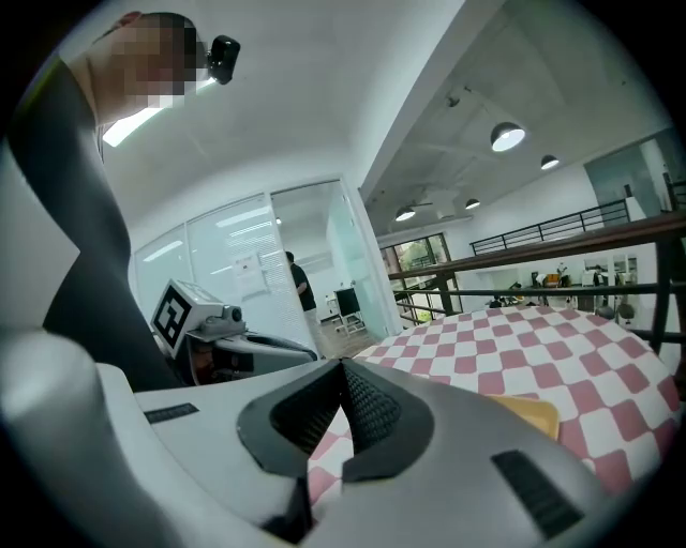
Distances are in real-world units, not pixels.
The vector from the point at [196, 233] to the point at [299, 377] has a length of 2.3 m.
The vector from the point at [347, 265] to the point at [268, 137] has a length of 2.3 m.
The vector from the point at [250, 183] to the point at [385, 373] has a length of 2.3 m.
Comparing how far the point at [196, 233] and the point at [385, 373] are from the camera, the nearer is the point at [385, 373].
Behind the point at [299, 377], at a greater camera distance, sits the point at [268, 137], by 1.6 m.
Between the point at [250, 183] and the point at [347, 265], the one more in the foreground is the point at [250, 183].
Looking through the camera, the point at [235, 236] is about 1.6 m away.
